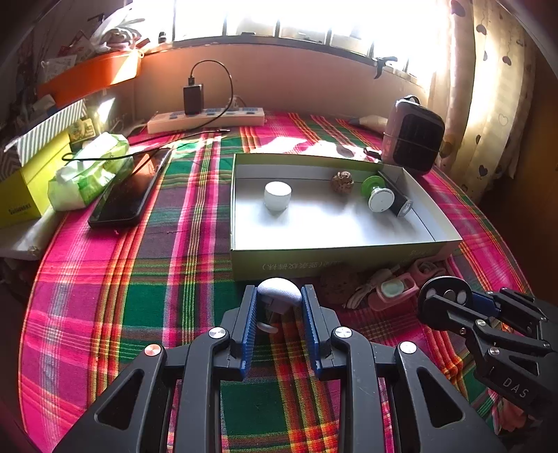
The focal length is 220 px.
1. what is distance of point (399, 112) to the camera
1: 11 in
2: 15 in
1
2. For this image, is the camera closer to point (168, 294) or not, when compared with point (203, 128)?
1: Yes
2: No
1
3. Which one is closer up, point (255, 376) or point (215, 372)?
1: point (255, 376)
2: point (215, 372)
2
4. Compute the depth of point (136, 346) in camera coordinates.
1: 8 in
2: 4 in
2
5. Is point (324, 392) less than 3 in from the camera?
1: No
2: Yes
1
